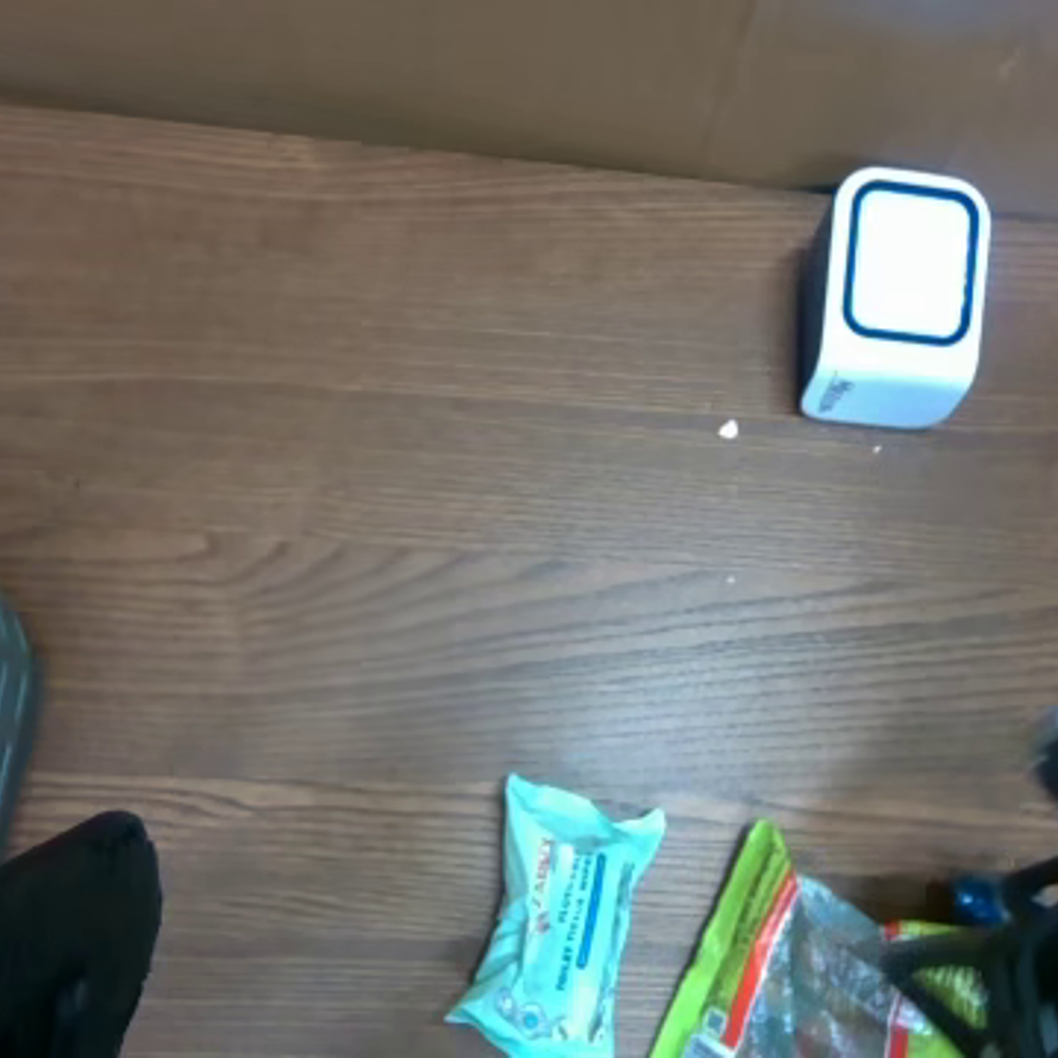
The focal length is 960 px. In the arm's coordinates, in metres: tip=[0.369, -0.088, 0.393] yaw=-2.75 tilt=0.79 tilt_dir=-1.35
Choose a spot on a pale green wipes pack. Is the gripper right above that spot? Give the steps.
Pale green wipes pack: pixel (536, 1003)
Going straight down, the gripper lands at: (508, 849)
Offset right in the picture ≈ 0.015 m
Offset up in the picture ≈ -0.065 m
Picture right, in the arm's axes = (cos(yaw), sin(yaw)) = (cos(-2.75), sin(-2.75)) = (-0.924, -0.382)
Picture up, in the arm's axes = (-sin(yaw), cos(yaw)) = (0.382, -0.924)
Move = offset right × picture right + offset up × picture up = 0.015 × (-0.924, -0.382) + (-0.065) × (0.382, -0.924) = (-0.039, 0.054) m
Goal = tip + move = (0.369, -0.088) + (-0.039, 0.054) = (0.330, -0.034) m
Distance to move = √((-0.039)² + 0.054²) = 0.067 m
Lined up (within 0.02 m)? 0.067 ≥ 0.02, so no
